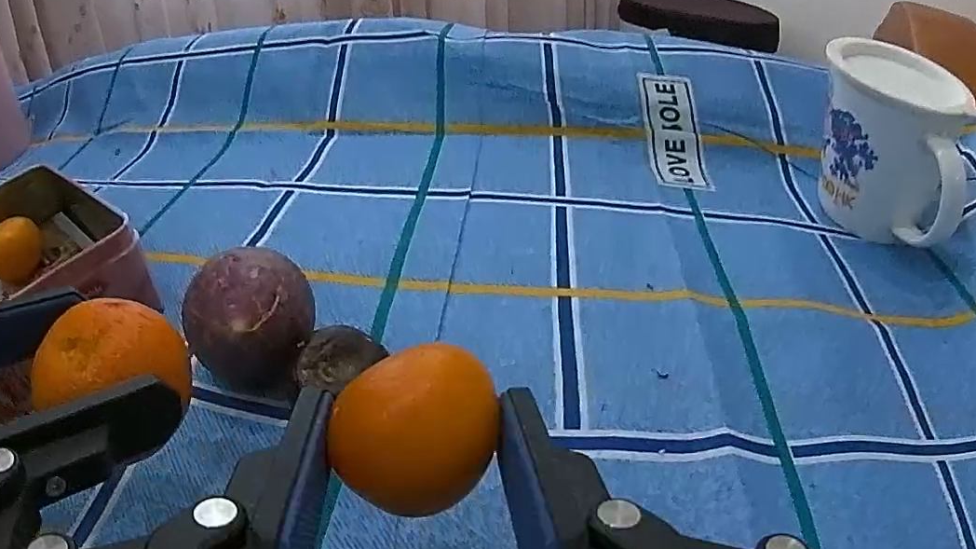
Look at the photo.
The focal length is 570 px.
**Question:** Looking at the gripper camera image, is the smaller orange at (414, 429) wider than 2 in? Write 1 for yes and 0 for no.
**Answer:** 0

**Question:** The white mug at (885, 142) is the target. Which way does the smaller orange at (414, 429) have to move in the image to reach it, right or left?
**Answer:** Right

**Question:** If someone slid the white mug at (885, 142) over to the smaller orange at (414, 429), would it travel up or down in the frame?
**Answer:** Down

